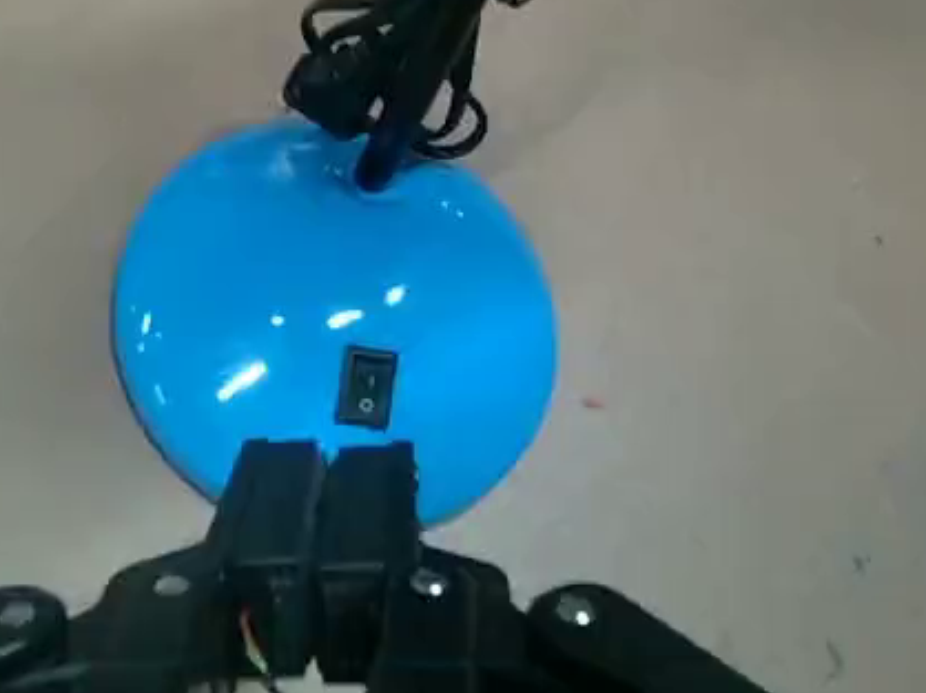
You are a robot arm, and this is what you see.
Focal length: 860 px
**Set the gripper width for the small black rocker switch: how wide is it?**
0.6 inches.

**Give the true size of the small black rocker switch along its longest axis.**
0.8 inches.

